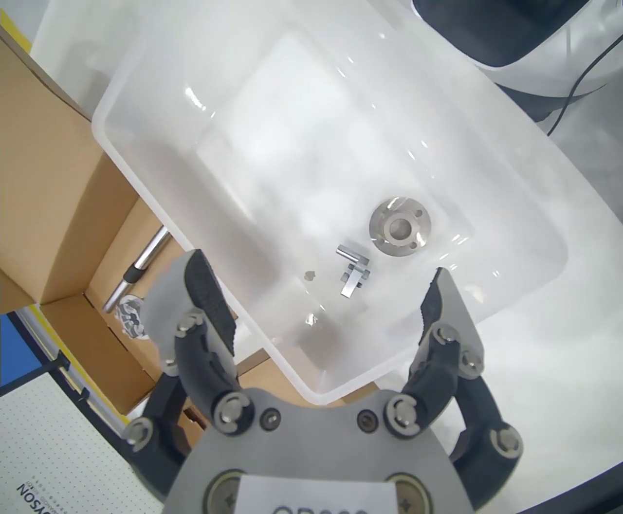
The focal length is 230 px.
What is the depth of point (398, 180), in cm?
21.3
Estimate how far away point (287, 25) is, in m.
0.20
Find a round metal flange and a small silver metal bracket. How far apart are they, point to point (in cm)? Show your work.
Round metal flange: pixel (401, 222), depth ≈ 21.8 cm
Small silver metal bracket: pixel (357, 272), depth ≈ 24.0 cm
Difference in the image plane ≈ 6.0 cm
Depth difference = 24.0 - 21.8 = 2.2 cm
Distance = √(difference in the image plane² + depth difference²) = √(6.0² + 2.2²) = 6.4 cm
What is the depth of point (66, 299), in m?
0.36
